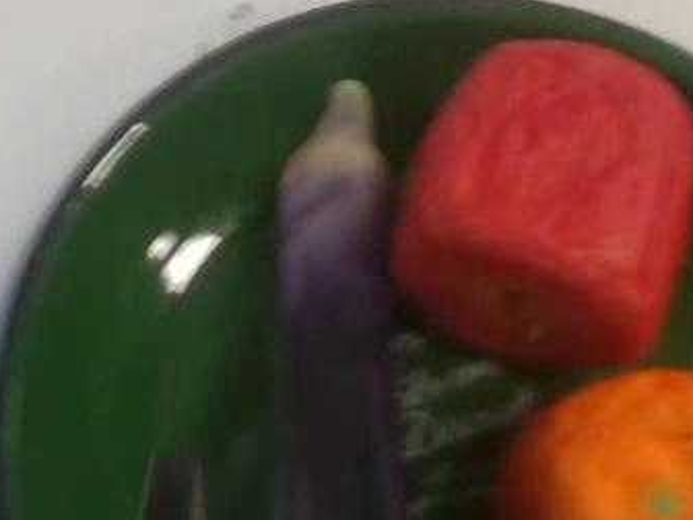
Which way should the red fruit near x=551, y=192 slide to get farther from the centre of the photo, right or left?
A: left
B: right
B
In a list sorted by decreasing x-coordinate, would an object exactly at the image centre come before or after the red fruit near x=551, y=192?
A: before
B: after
B
